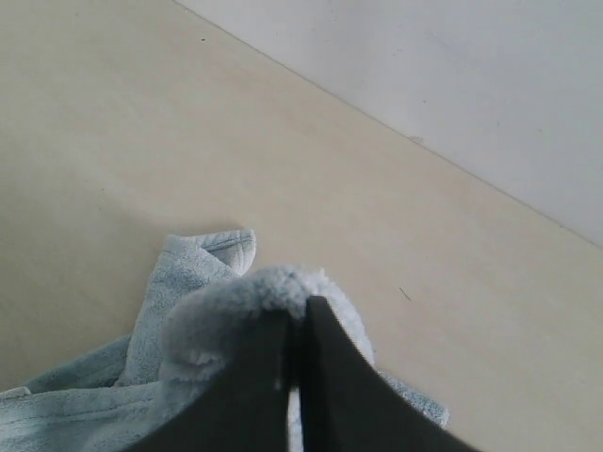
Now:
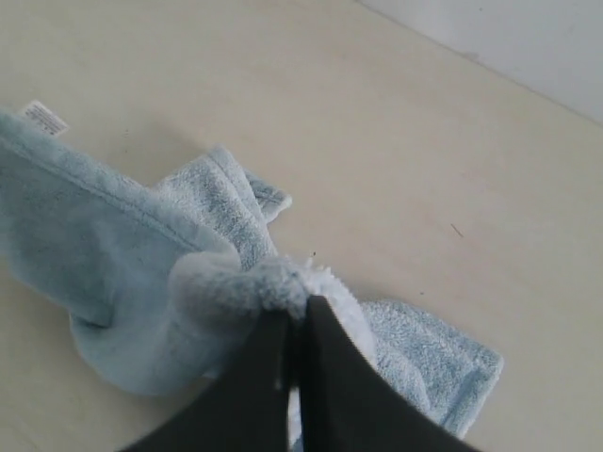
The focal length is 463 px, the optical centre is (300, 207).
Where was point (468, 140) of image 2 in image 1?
[415, 212]
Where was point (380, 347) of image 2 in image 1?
hidden
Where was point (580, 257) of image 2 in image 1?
[512, 319]
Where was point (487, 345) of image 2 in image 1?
[432, 398]
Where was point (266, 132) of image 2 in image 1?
[234, 197]
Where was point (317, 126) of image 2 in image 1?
[282, 194]
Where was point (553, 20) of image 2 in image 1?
[483, 114]
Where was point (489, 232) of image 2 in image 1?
[433, 294]
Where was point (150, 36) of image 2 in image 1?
[129, 106]
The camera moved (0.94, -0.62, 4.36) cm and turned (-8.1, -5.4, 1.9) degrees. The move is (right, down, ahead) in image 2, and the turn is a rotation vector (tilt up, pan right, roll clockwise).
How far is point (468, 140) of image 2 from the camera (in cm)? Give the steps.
In image 1: (415, 212)
Lens distortion: small
Without the rotation = (415, 212) rotated by (8.1, 5.4, -1.9) degrees = (463, 141)
Parallax in x = 463 − 468 = -5 px, too small to triangulate
Estimated depth ≈ 54.0 cm
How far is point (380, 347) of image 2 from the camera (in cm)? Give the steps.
In image 1: hidden, so can't triangulate
Estimated depth ≈ 38.3 cm
